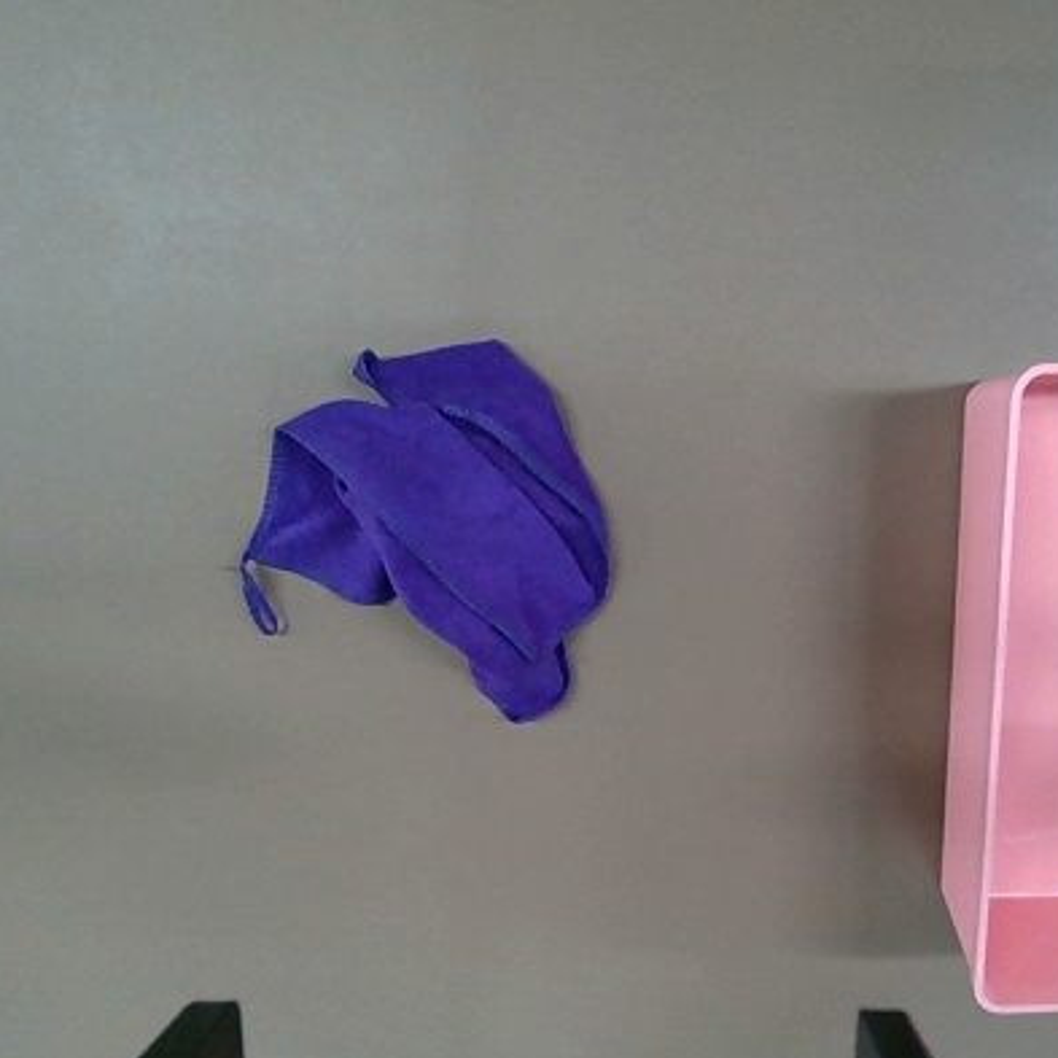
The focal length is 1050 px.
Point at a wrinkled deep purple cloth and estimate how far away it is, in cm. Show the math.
Pixel: (445, 499)
Opposite edges: (273, 448), (607, 567)
Size in the image = √((607 - 273)² + (567 - 448)²) = 355 px
Real size ≈ 19.1 cm
Distance = focal length · real size / size in the image = 1050 · 19.1 / 355 = 56.5 cm
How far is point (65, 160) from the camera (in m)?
0.527
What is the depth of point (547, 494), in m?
0.554
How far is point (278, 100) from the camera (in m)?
0.519
